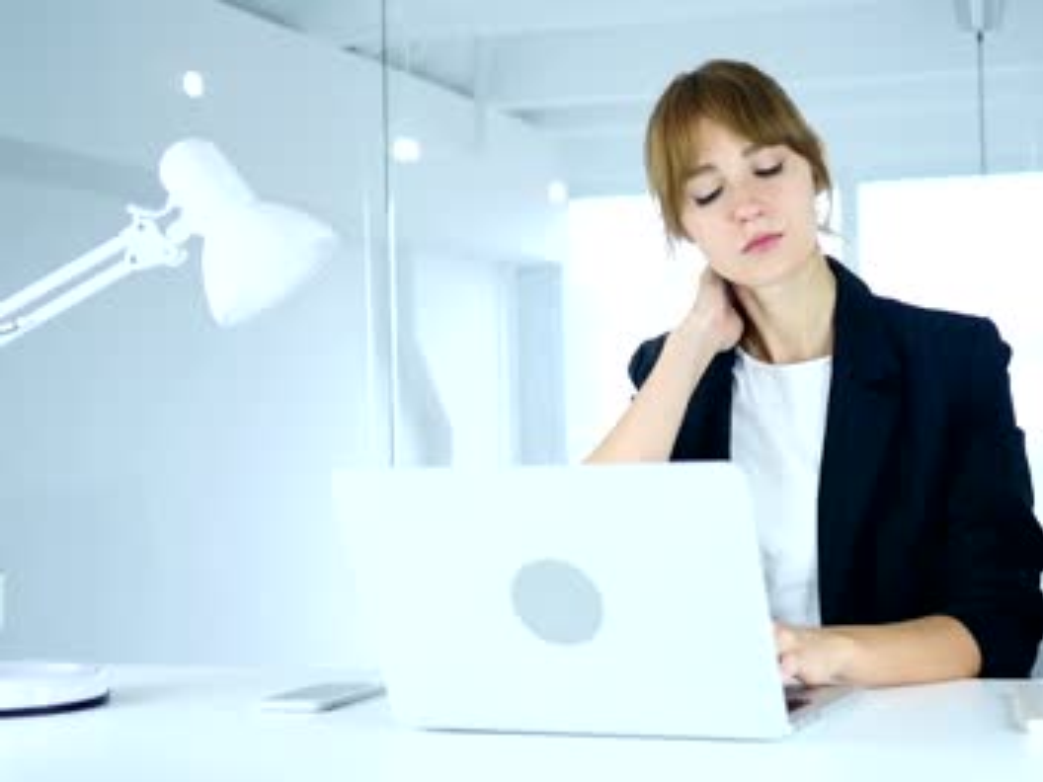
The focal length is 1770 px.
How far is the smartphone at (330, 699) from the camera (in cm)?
175.7
